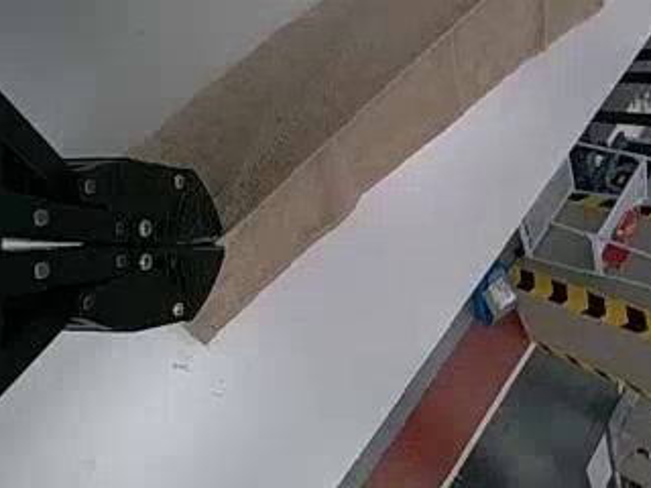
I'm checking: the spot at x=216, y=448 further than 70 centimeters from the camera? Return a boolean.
False

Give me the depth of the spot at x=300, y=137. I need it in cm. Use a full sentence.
The depth of the spot at x=300, y=137 is 36.9 centimeters.

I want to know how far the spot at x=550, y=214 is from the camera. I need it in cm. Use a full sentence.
The distance between the lens and the spot at x=550, y=214 is 238.9 centimeters.

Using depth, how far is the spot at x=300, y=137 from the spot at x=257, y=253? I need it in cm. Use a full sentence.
The distance from the spot at x=300, y=137 to the spot at x=257, y=253 is 10.7 centimeters.

